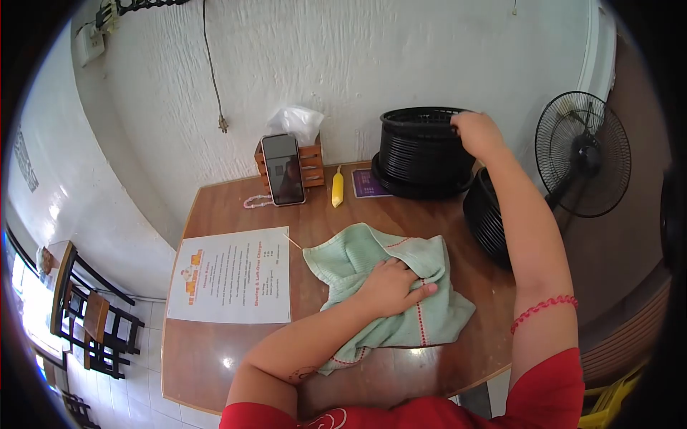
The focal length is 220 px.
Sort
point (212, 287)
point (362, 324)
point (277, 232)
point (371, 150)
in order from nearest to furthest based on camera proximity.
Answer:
point (362, 324) < point (212, 287) < point (277, 232) < point (371, 150)

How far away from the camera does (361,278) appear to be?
1.172ft

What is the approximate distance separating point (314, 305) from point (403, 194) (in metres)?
0.324

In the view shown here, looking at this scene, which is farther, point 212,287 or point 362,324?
point 212,287

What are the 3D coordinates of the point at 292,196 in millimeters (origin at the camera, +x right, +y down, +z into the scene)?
(-114, -51, 490)

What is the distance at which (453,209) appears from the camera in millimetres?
487

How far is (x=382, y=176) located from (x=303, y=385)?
0.462m

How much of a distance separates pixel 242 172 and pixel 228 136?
12.6cm

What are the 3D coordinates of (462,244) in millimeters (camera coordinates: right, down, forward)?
(252, 56, 412)

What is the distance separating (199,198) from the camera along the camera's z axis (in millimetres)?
540

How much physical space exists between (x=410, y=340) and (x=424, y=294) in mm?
76

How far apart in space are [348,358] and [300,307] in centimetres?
13.2

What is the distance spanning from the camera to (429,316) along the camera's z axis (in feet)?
0.952

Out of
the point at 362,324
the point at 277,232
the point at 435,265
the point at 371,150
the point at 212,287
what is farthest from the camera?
the point at 371,150

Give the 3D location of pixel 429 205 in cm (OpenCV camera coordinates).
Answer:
(20.7, -3.0, 49.9)

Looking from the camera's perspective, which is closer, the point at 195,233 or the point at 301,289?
the point at 301,289

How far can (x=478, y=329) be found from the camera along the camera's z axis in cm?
30.4

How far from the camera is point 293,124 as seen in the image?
41.0cm

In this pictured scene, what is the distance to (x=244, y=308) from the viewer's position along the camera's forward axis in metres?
0.352

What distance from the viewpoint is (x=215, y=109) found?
1.302ft

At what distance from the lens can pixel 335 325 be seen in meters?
0.272

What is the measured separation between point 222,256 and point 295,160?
264 millimetres

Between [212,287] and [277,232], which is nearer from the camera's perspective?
[212,287]
